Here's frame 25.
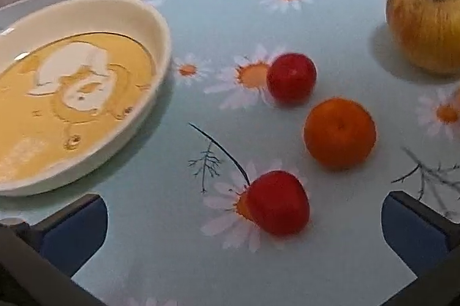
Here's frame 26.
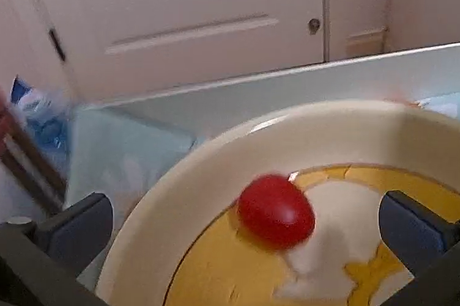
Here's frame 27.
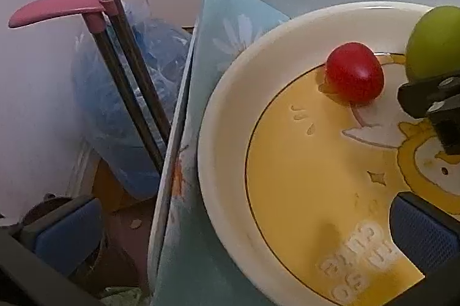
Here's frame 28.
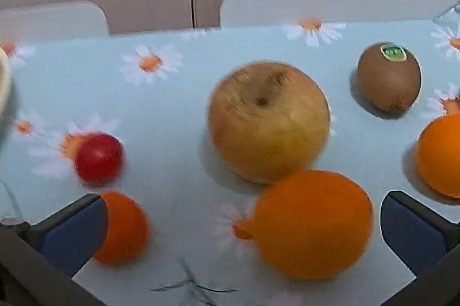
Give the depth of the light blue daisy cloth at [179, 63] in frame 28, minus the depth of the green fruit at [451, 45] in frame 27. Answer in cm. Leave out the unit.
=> 16.7
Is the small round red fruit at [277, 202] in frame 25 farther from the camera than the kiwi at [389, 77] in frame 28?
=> Nope
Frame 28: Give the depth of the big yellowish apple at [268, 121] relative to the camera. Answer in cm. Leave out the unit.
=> 24.1
